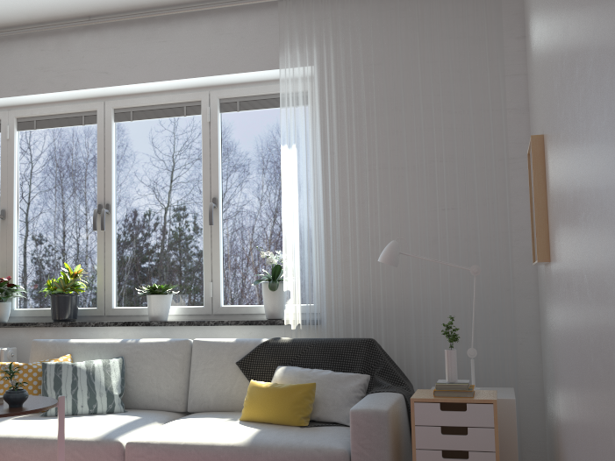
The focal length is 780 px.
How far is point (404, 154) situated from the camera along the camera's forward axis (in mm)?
4407

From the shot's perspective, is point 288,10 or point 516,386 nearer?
point 516,386

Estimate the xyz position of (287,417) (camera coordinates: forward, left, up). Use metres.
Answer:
(3.68, 0.10, -0.88)

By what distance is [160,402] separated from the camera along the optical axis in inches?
169

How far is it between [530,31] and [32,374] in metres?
3.19

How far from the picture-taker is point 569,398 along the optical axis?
8.42ft

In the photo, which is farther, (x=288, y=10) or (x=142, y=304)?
(x=142, y=304)

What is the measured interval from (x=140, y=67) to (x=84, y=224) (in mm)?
1140

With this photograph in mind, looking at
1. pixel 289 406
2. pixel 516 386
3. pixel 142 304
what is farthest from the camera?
pixel 142 304

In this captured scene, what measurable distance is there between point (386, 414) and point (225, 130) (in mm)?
2408

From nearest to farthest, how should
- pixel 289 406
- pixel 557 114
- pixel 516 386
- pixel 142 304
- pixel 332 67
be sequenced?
1. pixel 557 114
2. pixel 289 406
3. pixel 516 386
4. pixel 332 67
5. pixel 142 304

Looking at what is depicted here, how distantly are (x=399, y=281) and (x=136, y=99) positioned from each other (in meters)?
2.18

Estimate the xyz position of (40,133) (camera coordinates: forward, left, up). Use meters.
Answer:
(5.36, 1.87, 0.68)

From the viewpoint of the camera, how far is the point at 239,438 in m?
3.49

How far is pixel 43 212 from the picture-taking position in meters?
5.31

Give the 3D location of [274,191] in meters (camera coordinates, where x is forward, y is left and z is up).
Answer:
(4.92, 0.21, 0.25)

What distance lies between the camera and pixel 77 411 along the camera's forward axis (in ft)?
13.3

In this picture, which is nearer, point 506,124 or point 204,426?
point 204,426

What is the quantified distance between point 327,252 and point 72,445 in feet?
5.68

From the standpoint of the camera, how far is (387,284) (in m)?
4.37

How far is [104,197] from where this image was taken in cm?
517

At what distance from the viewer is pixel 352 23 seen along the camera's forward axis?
4.54m

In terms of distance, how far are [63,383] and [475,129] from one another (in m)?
2.64
